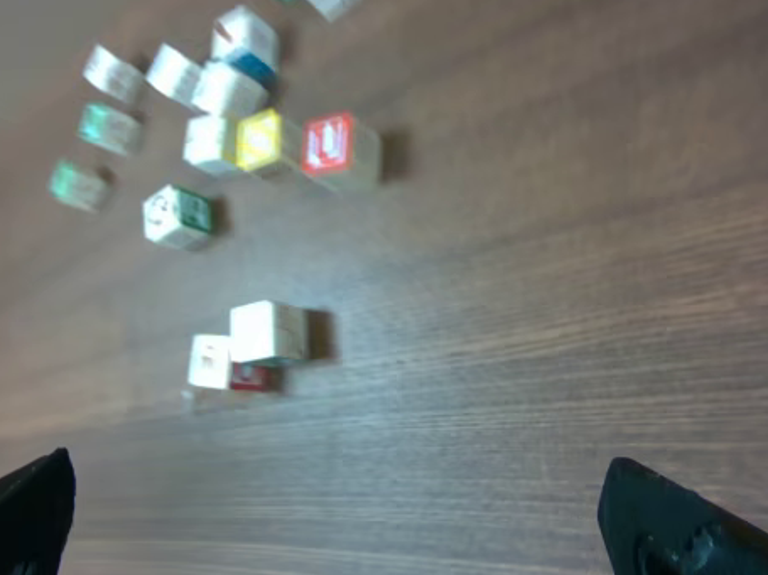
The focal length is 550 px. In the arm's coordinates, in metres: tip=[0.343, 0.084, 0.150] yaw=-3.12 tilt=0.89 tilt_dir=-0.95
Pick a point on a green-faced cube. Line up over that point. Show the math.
Green-faced cube: at (78, 186)
Going straight down, the gripper lands at: (562, 456)
Offset right in the image ≈ -0.366 m
Offset up in the image ≈ 0.208 m
Image right, in the arm's axes = (cos(yaw), sin(yaw)) = (cos(-3.12), sin(-3.12)) = (-1.000, -0.022)
Image up, in the arm's axes = (-sin(yaw), cos(yaw)) = (0.022, -1.000)
Move = offset right * image right + offset up * image up = -0.366 * (-1.000, -0.022) + 0.208 * (0.022, -1.000) = (0.371, -0.200) m
New position = tip + move = (0.343, 0.084) + (0.371, -0.200) = (0.714, -0.116) m
Distance to move = sqrt(0.371^2 + (-0.200)^2) = 0.421 m
Lined up to begin with (within 0.02 m)? 0.421 >= 0.02, so no
